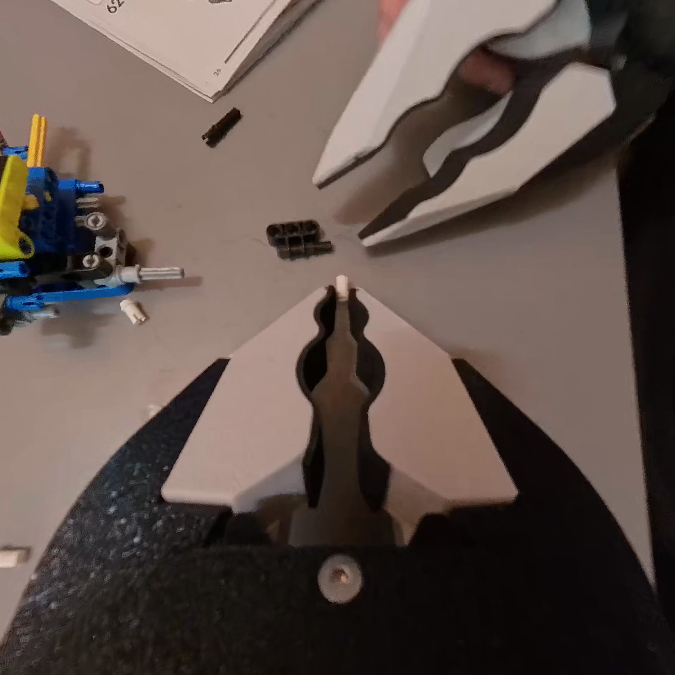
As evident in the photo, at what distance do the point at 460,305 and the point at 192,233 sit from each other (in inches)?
4.89

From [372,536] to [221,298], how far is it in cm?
11.2

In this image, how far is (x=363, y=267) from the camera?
0.164 meters

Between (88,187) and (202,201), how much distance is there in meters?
0.043

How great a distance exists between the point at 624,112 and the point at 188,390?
0.574 feet

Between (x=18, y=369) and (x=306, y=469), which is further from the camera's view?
(x=18, y=369)

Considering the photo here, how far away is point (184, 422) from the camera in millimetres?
79

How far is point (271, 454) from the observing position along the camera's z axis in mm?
73

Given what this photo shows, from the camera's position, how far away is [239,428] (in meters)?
0.078

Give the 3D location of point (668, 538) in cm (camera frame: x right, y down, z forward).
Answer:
(13.5, 8.2, 14.7)

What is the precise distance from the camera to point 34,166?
12.8 centimetres

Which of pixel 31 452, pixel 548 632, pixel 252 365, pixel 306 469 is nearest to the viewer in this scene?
pixel 548 632

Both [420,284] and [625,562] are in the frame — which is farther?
[420,284]

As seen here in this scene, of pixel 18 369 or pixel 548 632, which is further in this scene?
pixel 18 369

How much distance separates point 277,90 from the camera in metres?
0.184

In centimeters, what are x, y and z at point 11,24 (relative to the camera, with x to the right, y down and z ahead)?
(-16.2, -15.6, 17.9)

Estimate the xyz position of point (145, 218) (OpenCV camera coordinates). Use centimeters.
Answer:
(-8.5, -5.3, 16.0)

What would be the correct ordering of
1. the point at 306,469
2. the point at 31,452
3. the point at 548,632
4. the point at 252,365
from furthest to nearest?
the point at 31,452 → the point at 252,365 → the point at 306,469 → the point at 548,632

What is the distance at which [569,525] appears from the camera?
0.060m

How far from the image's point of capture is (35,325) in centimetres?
14.5

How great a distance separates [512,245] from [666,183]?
0.106m

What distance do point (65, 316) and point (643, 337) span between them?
257 millimetres

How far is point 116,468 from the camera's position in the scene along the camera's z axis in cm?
7.0
